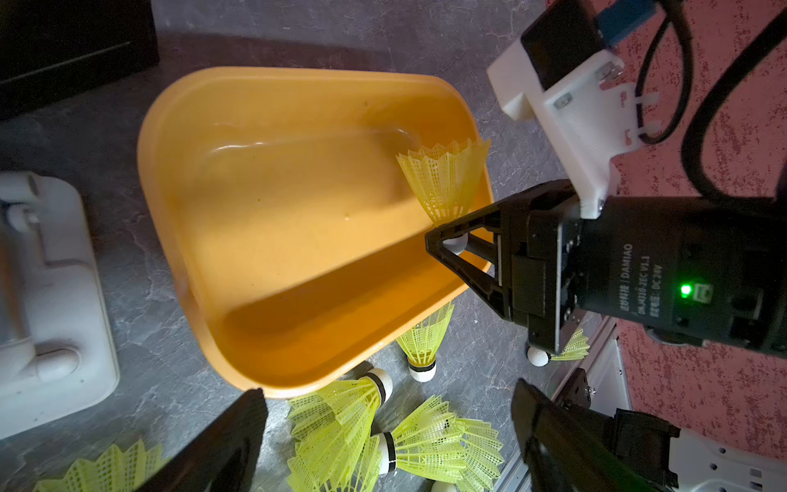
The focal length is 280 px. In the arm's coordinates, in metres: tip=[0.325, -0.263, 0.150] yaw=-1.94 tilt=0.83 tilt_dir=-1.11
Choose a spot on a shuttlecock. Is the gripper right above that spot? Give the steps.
Shuttlecock: at (419, 342)
Spot straight below the gripper: (283, 336)
Gap right in the picture ≈ 0.101 m
Gap up in the picture ≈ -0.011 m
Picture right, in the arm's axes = (cos(yaw), sin(yaw)) = (cos(-1.94), sin(-1.94)) = (-0.361, -0.933)
Picture up, in the arm's axes = (-sin(yaw), cos(yaw)) = (0.933, -0.361)
Move = gap right · picture right + gap up · picture up = 0.101 · (-0.361, -0.933) + (-0.011) · (0.933, -0.361) = (-0.047, -0.090) m
Goal = tip + move = (0.325, -0.263) + (-0.047, -0.090) = (0.278, -0.353) m
Distance to move = √((-0.047)² + (-0.090)²) = 0.102 m
Lined up (within 0.02 m)? 0.102 ≥ 0.02, so no
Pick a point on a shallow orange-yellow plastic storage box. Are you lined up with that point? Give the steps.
Shallow orange-yellow plastic storage box: at (291, 219)
Spot straight below the gripper: (283, 336)
Gap right in the picture ≈ 0.003 m
Gap up in the picture ≈ 0.081 m
Picture right, in the arm's axes = (cos(yaw), sin(yaw)) = (cos(-1.94), sin(-1.94)) = (-0.361, -0.933)
Picture up, in the arm's axes = (-sin(yaw), cos(yaw)) = (0.933, -0.361)
Move = gap right · picture right + gap up · picture up = 0.003 · (-0.361, -0.933) + 0.081 · (0.933, -0.361) = (0.074, -0.032) m
Goal = tip + move = (0.325, -0.263) + (0.074, -0.032) = (0.399, -0.295) m
Distance to move = √(0.074² + (-0.032)²) = 0.081 m
Lined up (within 0.02 m)? 0.081 ≥ 0.02, so no
